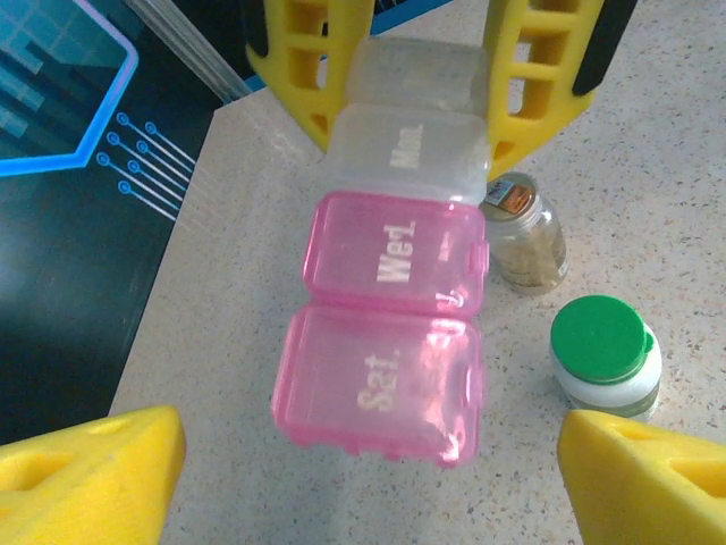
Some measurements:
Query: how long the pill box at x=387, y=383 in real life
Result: Maybe 4 centimetres.
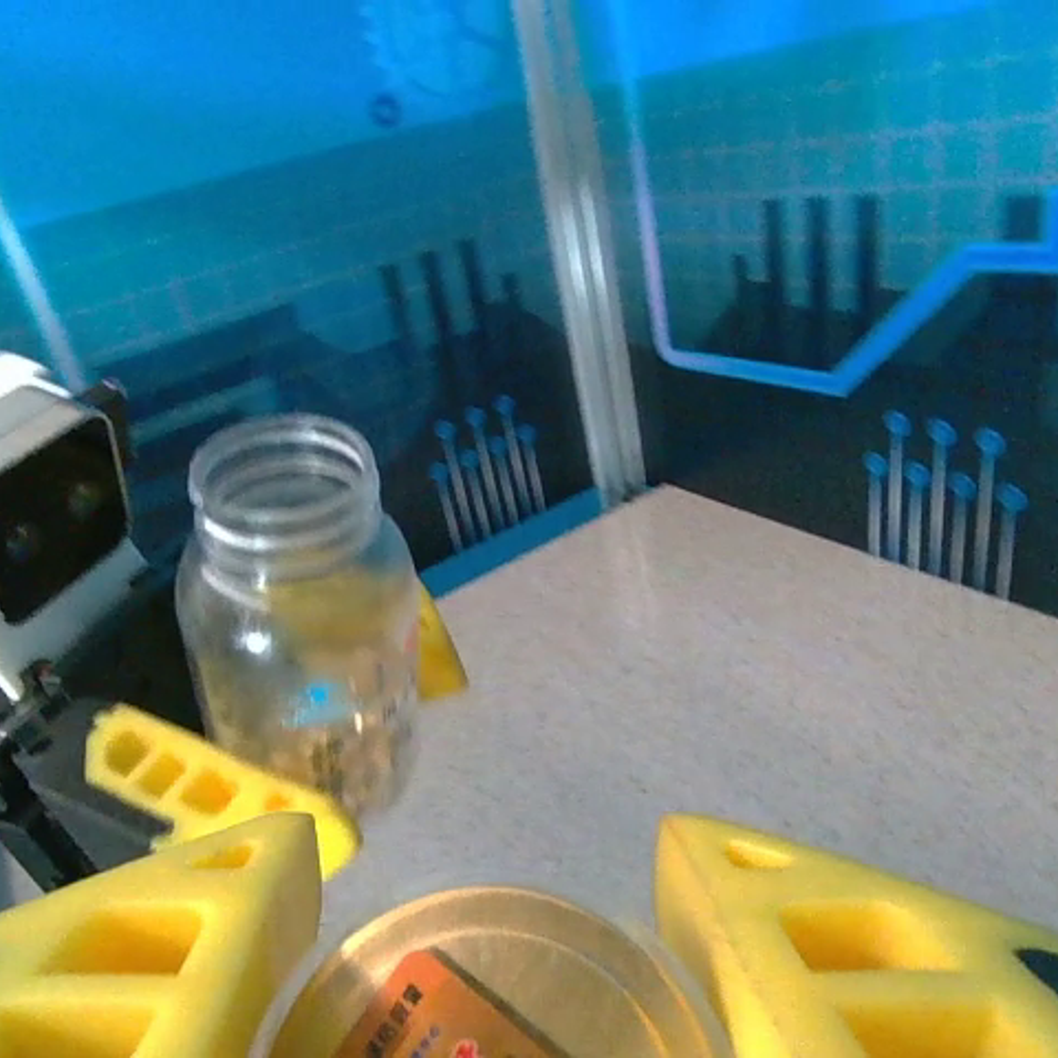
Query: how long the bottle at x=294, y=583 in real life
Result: Maybe 8 centimetres.
